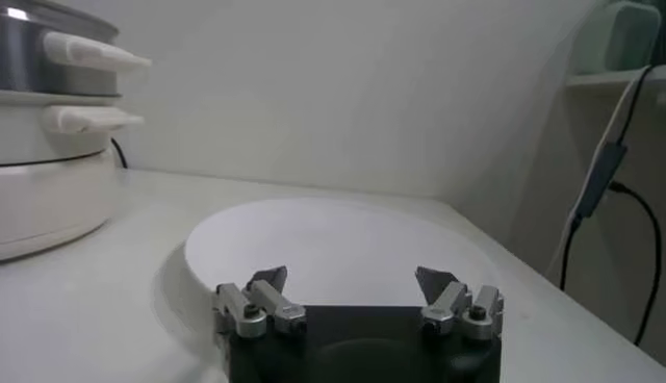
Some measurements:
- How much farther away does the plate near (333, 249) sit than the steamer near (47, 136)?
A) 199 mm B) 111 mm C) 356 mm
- B) 111 mm
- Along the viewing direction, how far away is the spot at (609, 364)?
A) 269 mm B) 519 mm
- A) 269 mm
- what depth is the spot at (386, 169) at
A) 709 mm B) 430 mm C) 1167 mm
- A) 709 mm
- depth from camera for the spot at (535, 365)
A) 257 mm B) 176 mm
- A) 257 mm
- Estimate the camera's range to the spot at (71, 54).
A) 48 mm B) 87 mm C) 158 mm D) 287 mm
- D) 287 mm
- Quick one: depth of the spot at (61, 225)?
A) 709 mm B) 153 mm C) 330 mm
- C) 330 mm
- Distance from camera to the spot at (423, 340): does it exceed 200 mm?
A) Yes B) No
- B) No
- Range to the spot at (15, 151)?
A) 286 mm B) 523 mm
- A) 286 mm
